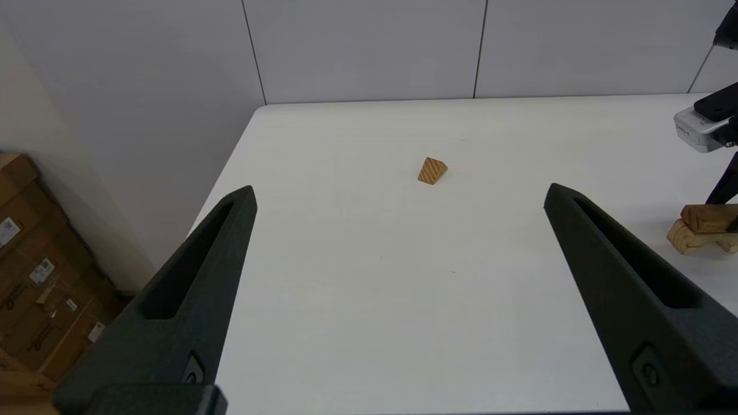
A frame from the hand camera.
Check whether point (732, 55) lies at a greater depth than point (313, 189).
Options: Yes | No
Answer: Yes
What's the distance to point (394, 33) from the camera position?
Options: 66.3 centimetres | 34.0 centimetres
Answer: 66.3 centimetres
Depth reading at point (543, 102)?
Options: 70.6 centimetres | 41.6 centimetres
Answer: 70.6 centimetres
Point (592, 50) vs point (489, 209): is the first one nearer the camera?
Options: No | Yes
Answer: No
